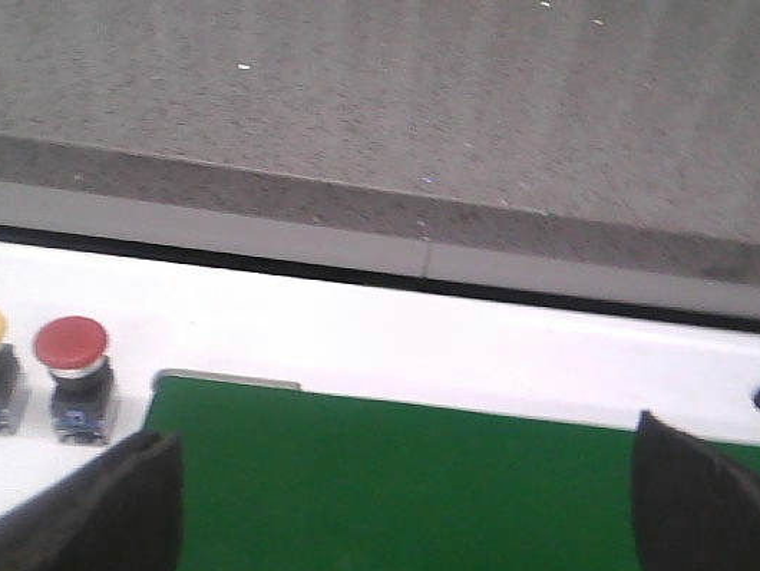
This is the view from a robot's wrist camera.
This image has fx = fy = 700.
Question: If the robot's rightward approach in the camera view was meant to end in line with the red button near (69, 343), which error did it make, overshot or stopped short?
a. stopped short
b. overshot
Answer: b

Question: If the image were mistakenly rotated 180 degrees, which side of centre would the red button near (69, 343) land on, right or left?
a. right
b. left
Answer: a

